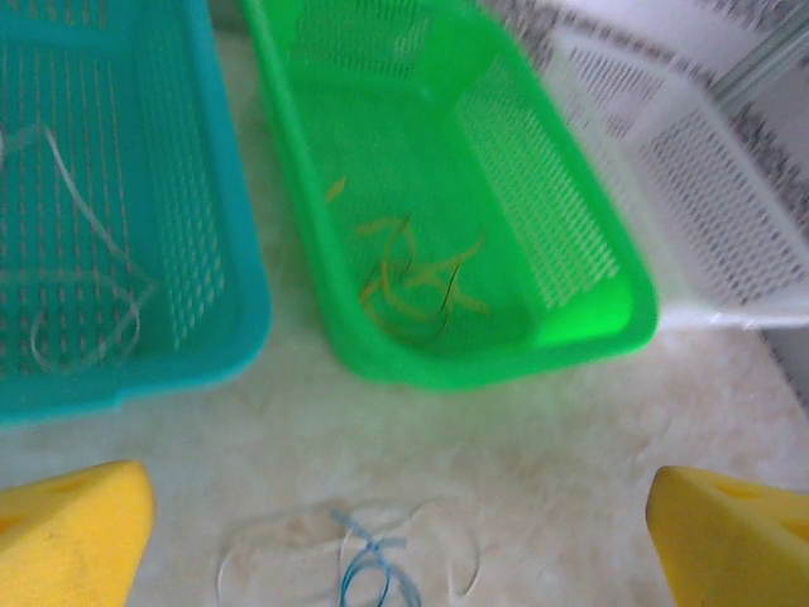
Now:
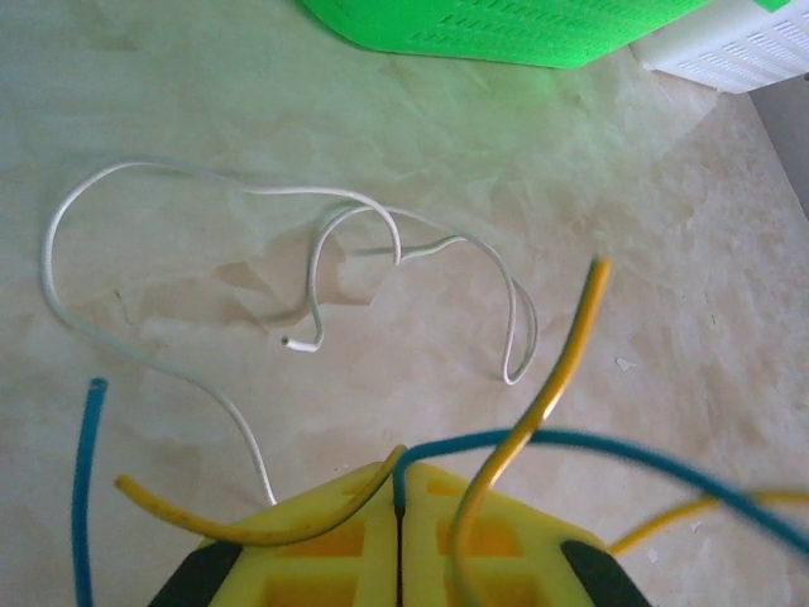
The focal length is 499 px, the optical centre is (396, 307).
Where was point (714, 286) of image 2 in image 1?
hidden
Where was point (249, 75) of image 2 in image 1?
[314, 413]
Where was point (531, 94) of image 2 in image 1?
hidden
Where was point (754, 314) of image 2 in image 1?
hidden
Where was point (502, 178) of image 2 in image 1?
[464, 448]
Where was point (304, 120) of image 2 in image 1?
[339, 434]
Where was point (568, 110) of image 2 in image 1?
[530, 385]
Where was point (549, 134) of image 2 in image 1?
[509, 408]
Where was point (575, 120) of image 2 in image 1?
[535, 391]
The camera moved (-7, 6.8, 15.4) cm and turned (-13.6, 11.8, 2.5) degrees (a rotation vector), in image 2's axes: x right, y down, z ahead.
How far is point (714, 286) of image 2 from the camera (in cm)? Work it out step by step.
Match in image 1: hidden, so can't triangulate
Estimated depth ≈ 31.2 cm
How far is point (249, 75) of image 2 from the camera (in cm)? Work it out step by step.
Match in image 1: (314, 413)
Lens distortion: small
Corrected for the turn = (314, 413) rotated by (13.6, -11.8, -2.5) degrees = (208, 301)
Shift in y = 301 - 75 = 226 px
Pixels from centre = 301 - 307 = -6 px
Depth = (focal length × move down - pixels from centre × move ahead) / shift = (499 × 6.8 - (-6) × 15.4) / 226 = (3393.2 - (-92.4)) / 226 = 3485.6 / 226 = 15.4 cm
